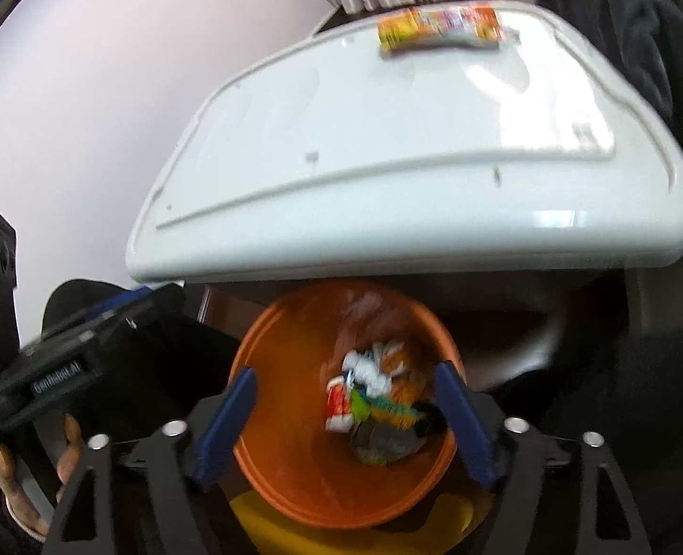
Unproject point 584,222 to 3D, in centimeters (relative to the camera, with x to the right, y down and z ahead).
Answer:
(13.8, -3.4, 12.2)

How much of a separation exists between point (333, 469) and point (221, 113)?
0.580 meters

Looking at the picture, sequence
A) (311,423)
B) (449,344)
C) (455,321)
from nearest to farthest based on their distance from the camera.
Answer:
(449,344) → (311,423) → (455,321)

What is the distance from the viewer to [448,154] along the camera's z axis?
0.596 feet

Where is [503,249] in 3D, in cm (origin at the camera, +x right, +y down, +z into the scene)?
(9.1, -1.7, 14.7)

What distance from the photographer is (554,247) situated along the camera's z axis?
0.133 meters

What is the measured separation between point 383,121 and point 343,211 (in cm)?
9.9

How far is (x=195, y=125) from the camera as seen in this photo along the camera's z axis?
436 millimetres

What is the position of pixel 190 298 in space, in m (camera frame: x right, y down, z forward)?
(-0.414, 0.053, 0.727)

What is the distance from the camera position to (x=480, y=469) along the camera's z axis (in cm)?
6.2

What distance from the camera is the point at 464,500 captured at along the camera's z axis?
0.332 m

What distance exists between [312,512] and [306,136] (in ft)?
1.181

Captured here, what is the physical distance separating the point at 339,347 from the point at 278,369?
0.400 feet

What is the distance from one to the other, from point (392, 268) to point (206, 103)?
550 mm

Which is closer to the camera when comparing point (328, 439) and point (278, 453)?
point (278, 453)

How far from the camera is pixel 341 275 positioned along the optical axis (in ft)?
0.692

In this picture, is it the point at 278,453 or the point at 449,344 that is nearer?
the point at 449,344

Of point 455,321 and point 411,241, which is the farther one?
point 455,321

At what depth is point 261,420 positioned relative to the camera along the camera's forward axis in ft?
1.014

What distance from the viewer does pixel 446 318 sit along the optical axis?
1.618ft

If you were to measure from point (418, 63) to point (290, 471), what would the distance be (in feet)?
1.588

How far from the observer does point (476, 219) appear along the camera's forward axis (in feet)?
0.502

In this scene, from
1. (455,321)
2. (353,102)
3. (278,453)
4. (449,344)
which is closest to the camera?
(449,344)
